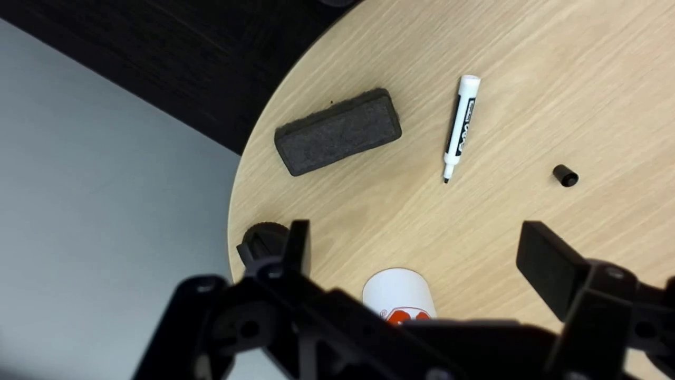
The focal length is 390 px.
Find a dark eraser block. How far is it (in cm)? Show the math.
Location: (357, 125)
Edges: (279, 153), (394, 110)
Span in the image = sqrt((394 - 279)^2 + (153 - 110)^2) = 123 px
Physical span: about 12.3 cm
Depth = focal length * physical span / span in the image = 390 * 12.3 / 123 = 39.0 cm
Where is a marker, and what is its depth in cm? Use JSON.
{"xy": [470, 82], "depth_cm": 37.4}
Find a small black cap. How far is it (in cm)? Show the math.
Location: (568, 177)
Edges: (556, 166), (574, 184)
Span in the image = sqrt((574 - 556)^2 + (184 - 166)^2) = 25 px
Physical span: about 2.8 cm
Depth = focal length * physical span / span in the image = 390 * 2.8 / 25 = 43.7 cm
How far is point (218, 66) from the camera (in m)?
1.125
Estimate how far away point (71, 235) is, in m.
0.622
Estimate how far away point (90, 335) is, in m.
0.524
